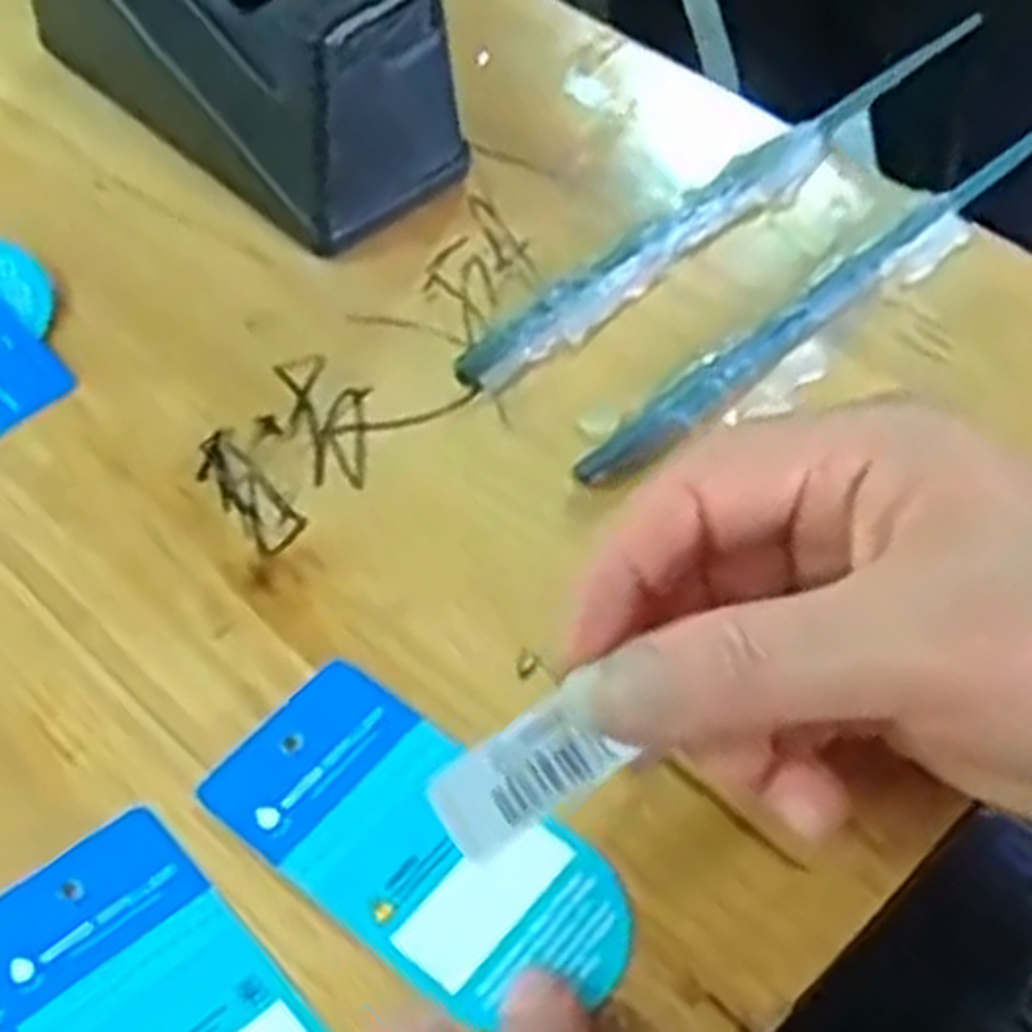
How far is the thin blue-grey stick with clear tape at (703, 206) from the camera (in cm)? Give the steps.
Edges: (463, 385), (982, 23)
Real span ≈ 18.7 cm
Span in the image = √((982 - 463)² + (385 - 23)²) = 633 px
Focal length ≈ 1390 px
Depth = focal length · real span / span in the image = 1390 · 18.7 / 633 = 41.1 cm
